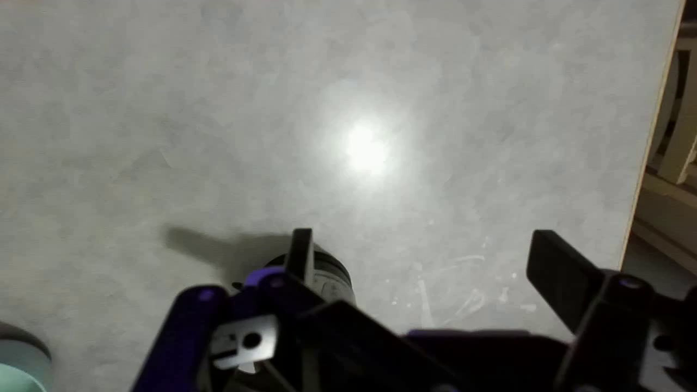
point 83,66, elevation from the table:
0.000 metres.
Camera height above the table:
0.516 metres.
